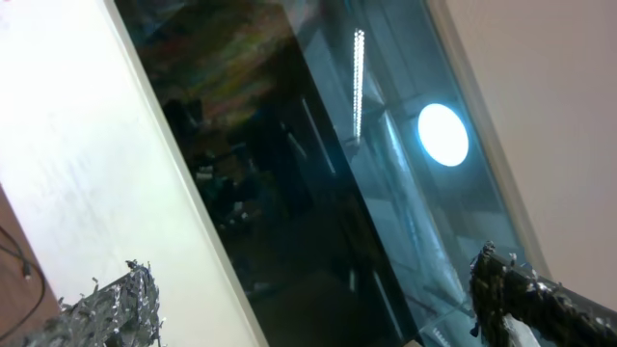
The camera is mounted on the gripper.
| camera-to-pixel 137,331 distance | 0.08 metres. |
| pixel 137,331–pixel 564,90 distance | 1.01 metres. |
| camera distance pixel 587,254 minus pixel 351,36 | -0.41 metres. |
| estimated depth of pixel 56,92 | 0.73 metres. |
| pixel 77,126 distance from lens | 0.74 metres. |
